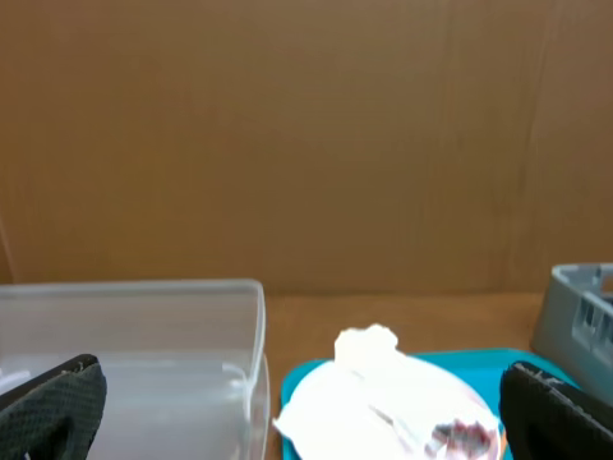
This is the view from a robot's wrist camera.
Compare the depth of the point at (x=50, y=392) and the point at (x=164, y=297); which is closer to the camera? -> the point at (x=50, y=392)
